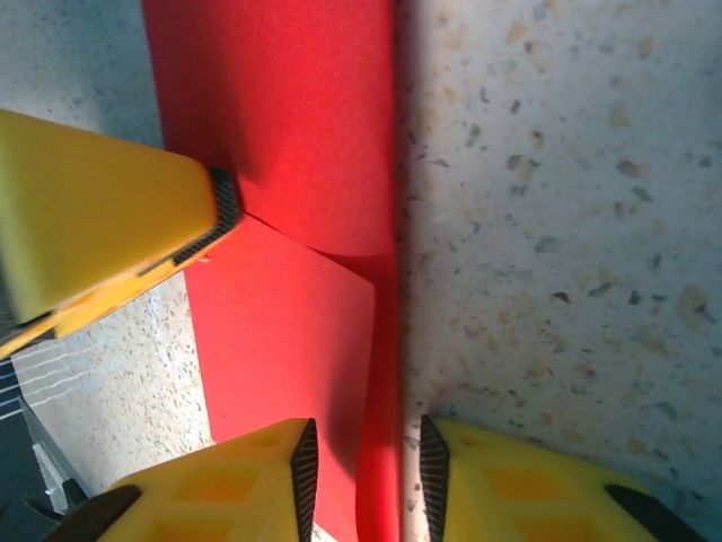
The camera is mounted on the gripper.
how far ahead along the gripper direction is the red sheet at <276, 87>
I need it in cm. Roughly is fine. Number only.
3
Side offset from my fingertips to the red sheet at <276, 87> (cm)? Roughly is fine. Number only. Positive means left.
2
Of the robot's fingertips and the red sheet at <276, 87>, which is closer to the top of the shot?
the red sheet at <276, 87>
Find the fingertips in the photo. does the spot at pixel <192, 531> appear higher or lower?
lower
